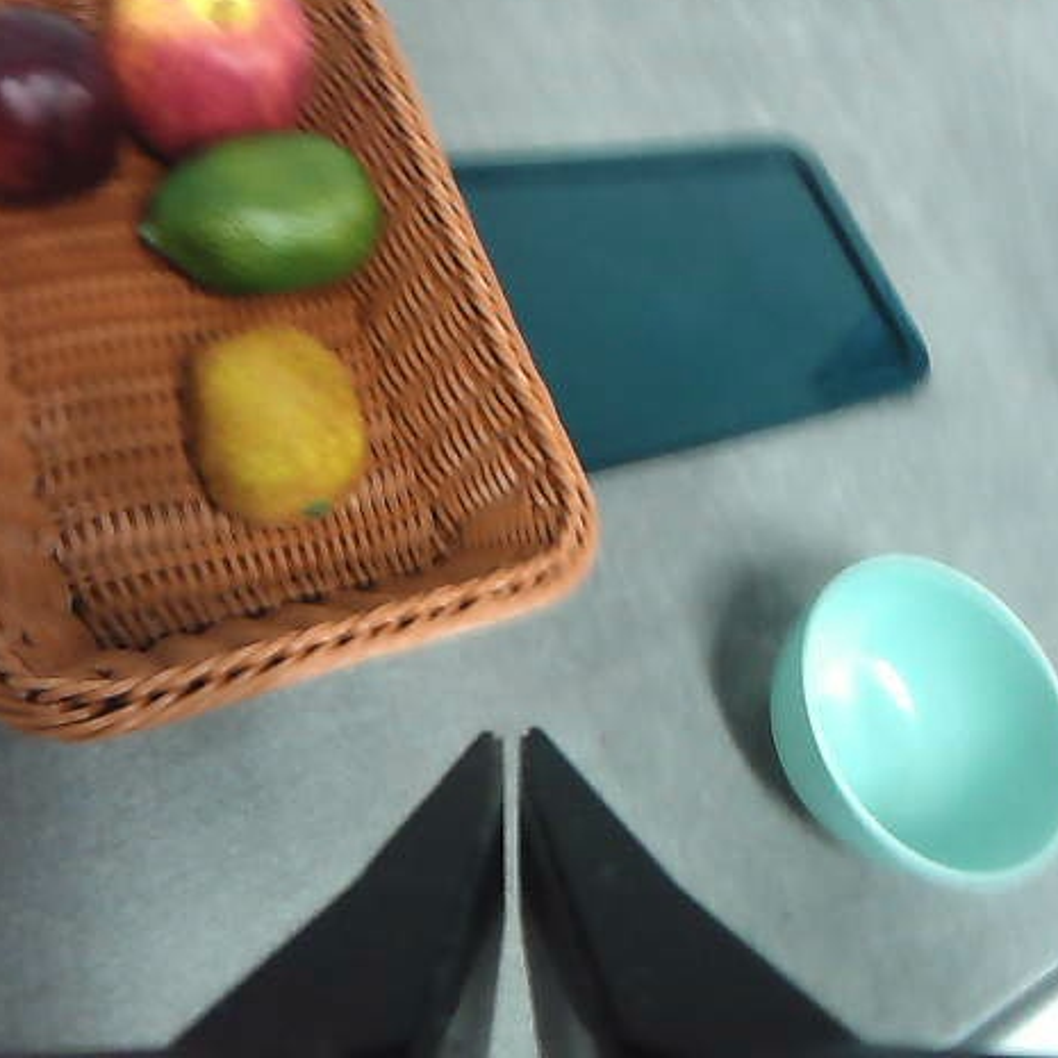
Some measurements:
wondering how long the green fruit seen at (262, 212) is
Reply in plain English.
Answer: Somewhere around 3.3 in.
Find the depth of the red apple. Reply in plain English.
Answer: That's 14.2 in.
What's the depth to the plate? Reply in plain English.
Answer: The plate sits about 19.3 in away.
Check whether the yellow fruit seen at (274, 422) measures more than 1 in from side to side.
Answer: yes
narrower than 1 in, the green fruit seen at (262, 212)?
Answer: no
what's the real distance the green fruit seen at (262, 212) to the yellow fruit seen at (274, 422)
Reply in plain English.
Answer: It comes to 3.2 in.
